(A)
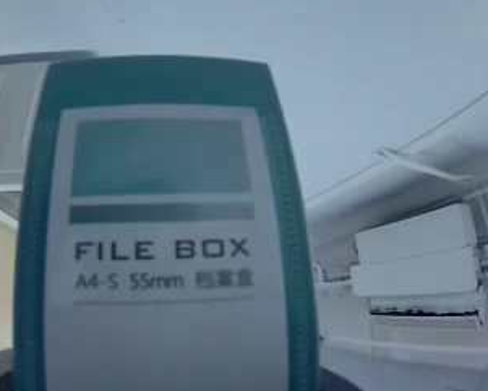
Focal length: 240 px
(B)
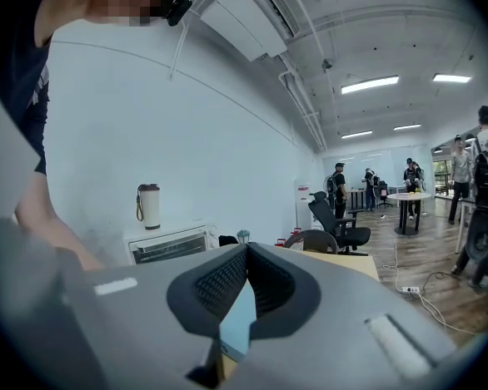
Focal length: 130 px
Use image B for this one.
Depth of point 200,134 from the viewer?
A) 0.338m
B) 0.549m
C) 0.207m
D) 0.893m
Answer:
D
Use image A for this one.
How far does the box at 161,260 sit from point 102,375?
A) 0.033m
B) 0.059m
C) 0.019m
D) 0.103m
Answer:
A
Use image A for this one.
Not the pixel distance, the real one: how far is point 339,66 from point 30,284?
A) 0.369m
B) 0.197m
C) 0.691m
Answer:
C
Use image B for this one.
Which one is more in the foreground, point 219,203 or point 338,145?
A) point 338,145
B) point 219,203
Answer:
B
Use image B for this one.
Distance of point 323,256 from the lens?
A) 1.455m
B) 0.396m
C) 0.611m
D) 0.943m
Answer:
C
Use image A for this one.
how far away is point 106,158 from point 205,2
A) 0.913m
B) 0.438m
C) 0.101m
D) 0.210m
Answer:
B
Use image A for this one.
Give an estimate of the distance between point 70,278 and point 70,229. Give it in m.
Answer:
0.013m.
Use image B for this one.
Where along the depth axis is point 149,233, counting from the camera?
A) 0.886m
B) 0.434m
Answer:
B
